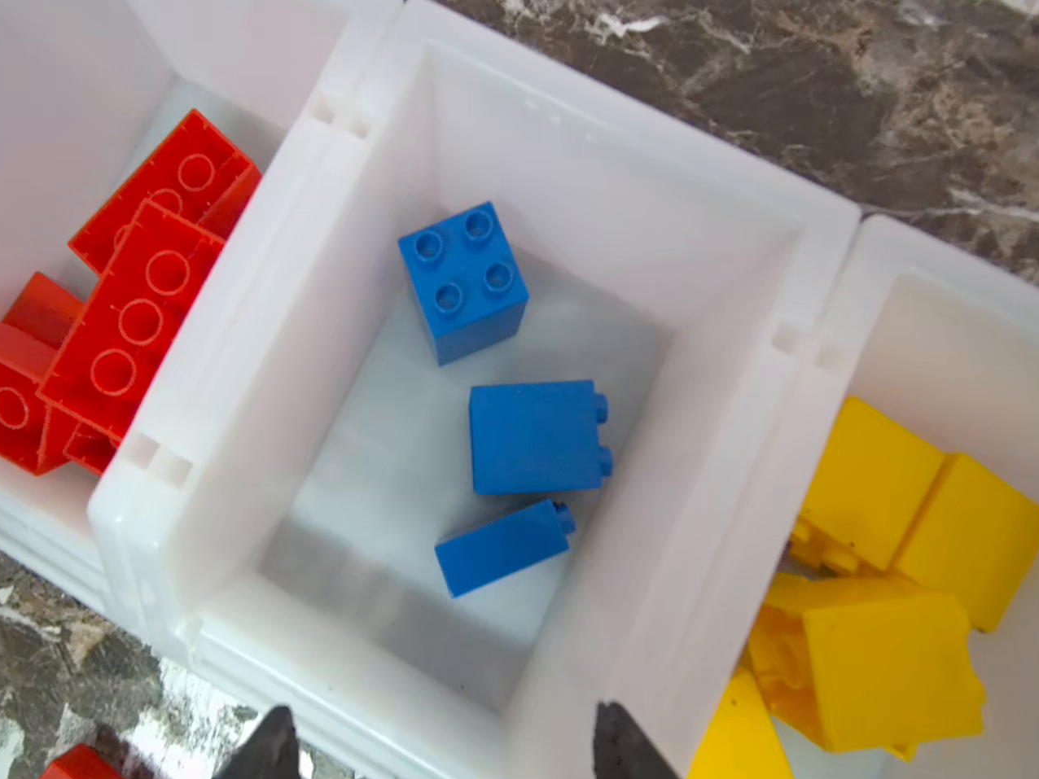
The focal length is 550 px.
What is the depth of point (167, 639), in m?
0.153
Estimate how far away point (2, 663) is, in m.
0.201
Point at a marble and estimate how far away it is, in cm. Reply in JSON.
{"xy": [992, 82], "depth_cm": 21.2}
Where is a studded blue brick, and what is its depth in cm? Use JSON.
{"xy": [471, 292], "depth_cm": 16.6}
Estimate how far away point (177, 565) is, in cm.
13.4
